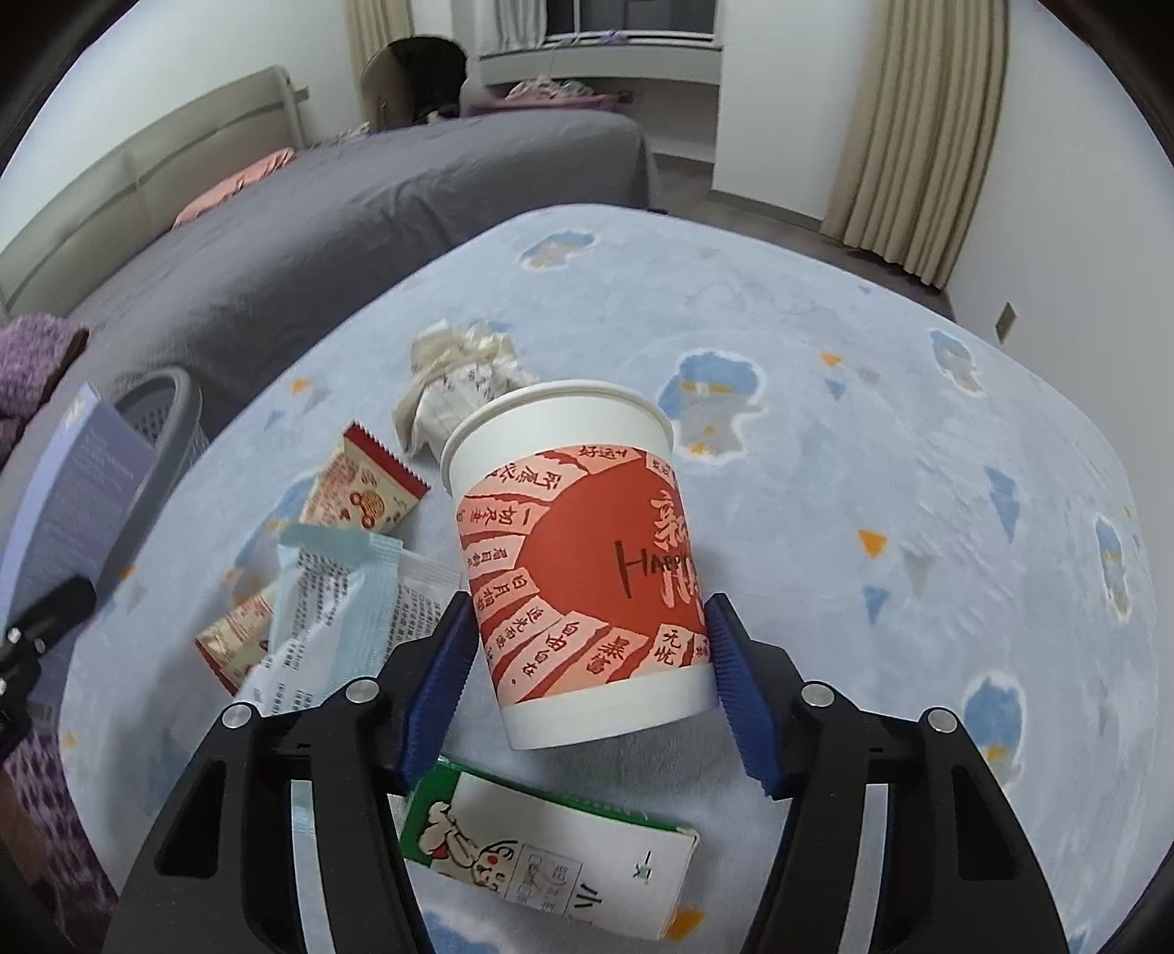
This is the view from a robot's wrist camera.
[request] Order the blue patterned cloth near (902,511) and the paper cup near (560,481) by distance to the camera: which is closest?
Options: the paper cup | the blue patterned cloth
[reply] the paper cup
[request] What does the paper cup near (560,481) measure across?
Options: 3 centimetres | 5 centimetres
[reply] 5 centimetres
